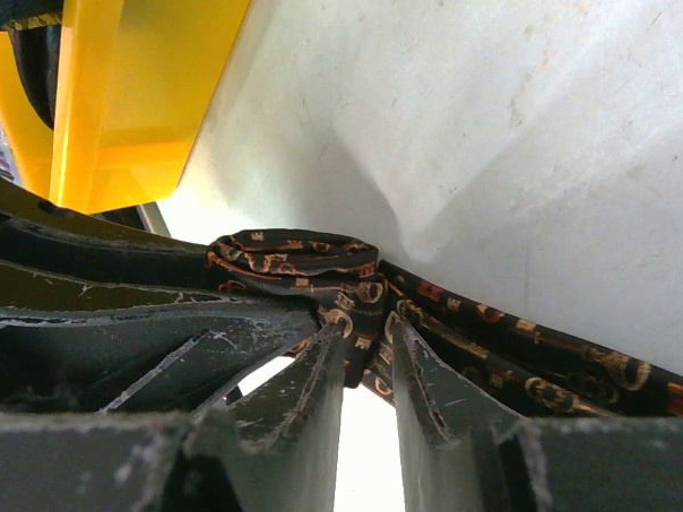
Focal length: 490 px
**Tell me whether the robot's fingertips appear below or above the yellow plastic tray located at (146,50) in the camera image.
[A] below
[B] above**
[A]

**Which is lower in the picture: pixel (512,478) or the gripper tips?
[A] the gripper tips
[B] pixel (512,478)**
[B]

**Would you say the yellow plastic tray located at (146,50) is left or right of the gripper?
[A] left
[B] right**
[A]

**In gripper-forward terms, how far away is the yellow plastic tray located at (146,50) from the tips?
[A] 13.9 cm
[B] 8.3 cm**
[B]

